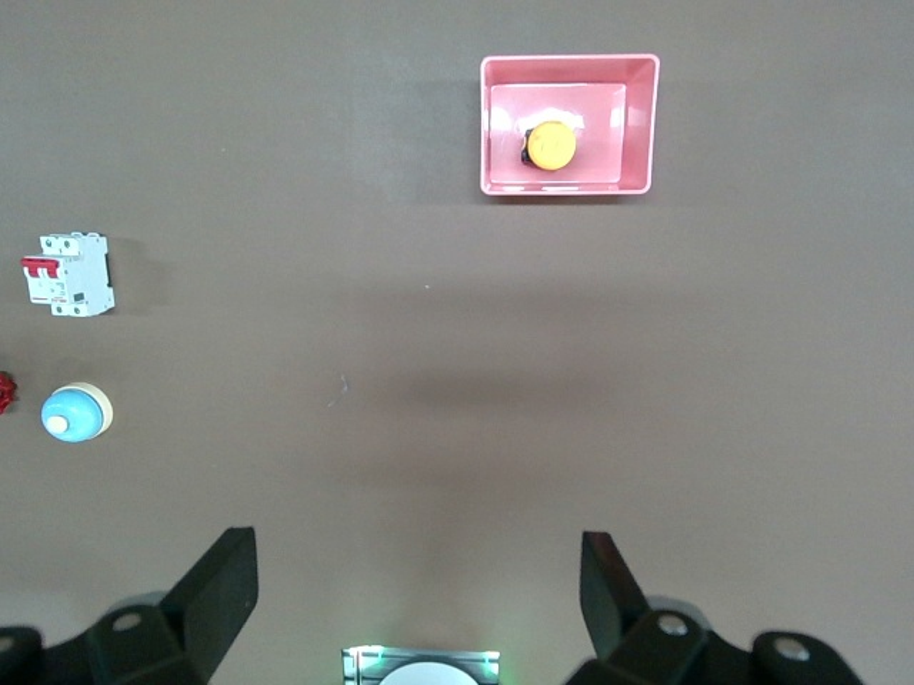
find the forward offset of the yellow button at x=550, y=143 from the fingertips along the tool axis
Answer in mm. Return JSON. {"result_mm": 309}
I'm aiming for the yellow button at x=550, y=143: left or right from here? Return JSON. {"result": "right"}
